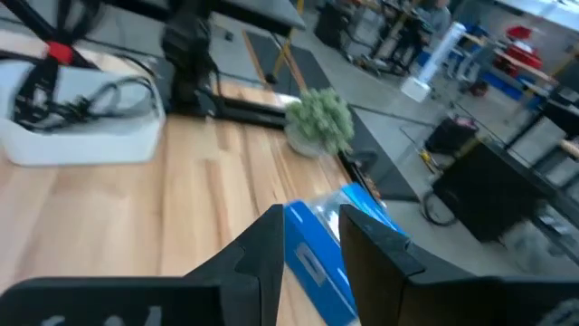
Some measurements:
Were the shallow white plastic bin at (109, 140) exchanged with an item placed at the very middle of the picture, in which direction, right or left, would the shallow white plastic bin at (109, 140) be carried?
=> Right.
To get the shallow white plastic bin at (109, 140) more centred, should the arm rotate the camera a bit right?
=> No.
